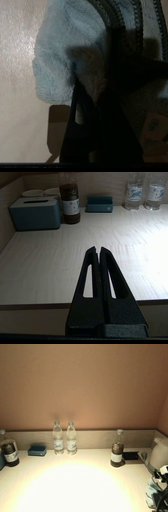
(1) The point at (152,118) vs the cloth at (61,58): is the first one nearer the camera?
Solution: no
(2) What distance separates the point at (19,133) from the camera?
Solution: 15.6 cm
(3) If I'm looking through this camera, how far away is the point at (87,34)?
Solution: 12.0 cm
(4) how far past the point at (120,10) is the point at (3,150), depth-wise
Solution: 3.6 cm
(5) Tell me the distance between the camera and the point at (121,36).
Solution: 12.5 cm
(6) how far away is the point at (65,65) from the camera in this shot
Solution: 12.3 cm
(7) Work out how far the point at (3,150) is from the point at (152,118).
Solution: 15.6 cm
